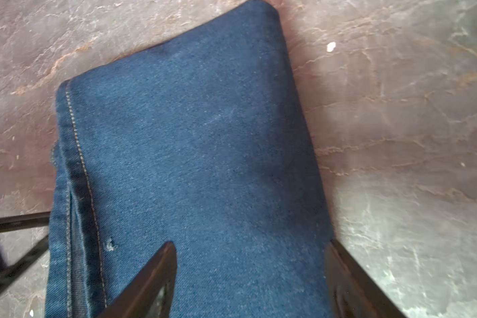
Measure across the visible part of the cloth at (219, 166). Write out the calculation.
Actual span ≈ 21.2 cm
Opposite edges: (56, 166), (317, 166)
Apparent span = 317 - 56 = 261 px
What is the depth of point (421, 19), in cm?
15.8
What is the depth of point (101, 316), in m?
0.063
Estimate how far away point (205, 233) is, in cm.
15.8
